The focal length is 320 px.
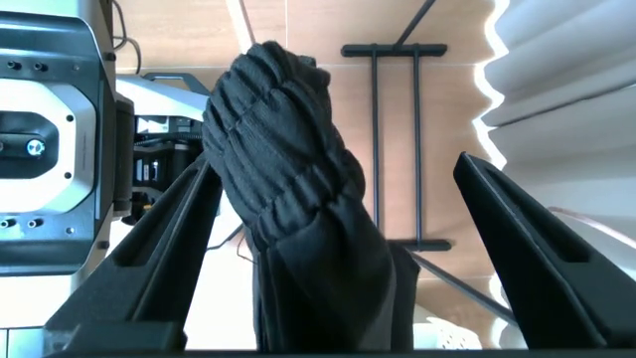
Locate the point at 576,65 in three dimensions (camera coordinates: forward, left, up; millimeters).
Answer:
(869, -733, 328)

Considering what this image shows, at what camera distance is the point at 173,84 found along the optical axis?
1.031m

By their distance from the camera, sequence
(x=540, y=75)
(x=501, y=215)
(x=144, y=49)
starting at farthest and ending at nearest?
1. (x=144, y=49)
2. (x=540, y=75)
3. (x=501, y=215)

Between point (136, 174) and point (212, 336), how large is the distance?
0.719 m

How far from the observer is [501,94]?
124.6cm

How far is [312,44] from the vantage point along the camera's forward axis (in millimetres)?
1249

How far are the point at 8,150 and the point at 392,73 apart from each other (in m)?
1.186

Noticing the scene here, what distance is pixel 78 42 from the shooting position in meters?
0.365

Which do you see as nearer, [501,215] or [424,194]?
[501,215]

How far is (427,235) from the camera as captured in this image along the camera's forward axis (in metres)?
1.268

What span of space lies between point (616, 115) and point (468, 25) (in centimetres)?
71.5

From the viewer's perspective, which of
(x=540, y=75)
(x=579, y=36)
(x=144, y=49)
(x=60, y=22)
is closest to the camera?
(x=60, y=22)

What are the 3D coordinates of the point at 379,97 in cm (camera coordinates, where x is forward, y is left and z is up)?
(125.8, -25.4, 33.4)

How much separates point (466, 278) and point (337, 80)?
0.953 metres

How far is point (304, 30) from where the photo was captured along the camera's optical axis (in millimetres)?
1247

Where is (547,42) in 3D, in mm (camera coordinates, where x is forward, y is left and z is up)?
(944, -704, 425)

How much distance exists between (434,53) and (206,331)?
1441 mm

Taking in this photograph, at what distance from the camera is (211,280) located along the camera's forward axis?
1.263m

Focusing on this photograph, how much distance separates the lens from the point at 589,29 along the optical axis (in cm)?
80.7

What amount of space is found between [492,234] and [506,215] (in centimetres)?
1.7

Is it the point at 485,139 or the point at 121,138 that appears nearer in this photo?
the point at 121,138

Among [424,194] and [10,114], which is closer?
[10,114]

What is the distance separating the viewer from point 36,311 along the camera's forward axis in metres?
0.358
